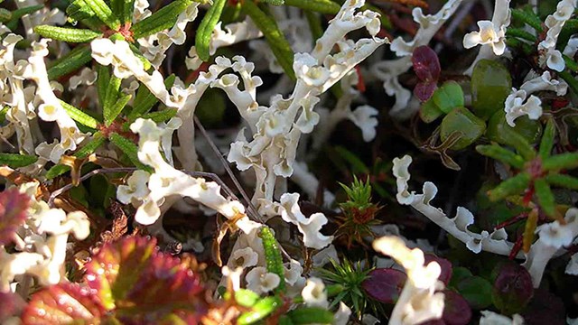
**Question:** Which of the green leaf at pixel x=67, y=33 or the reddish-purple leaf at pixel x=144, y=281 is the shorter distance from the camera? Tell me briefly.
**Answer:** Looks like the reddish-purple leaf.

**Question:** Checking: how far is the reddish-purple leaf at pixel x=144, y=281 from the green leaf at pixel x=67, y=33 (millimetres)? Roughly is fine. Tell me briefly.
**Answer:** Approximately 53 mm.

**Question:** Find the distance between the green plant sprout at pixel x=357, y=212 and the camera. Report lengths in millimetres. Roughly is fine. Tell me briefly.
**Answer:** Estimated at 198 mm.

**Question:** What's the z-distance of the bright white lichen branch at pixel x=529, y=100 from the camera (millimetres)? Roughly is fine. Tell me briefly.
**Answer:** About 188 mm from the camera.

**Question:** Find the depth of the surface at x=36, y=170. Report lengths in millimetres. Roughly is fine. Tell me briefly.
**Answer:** The depth is 198 mm.

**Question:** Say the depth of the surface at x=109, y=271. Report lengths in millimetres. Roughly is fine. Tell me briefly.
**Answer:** It's about 172 mm away.

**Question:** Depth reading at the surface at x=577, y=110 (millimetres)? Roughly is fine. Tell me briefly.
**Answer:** Somewhere near 196 mm.

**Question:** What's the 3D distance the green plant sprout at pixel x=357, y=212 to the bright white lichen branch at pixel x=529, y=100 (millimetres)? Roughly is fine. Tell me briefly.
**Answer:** Straight line: 36 mm.

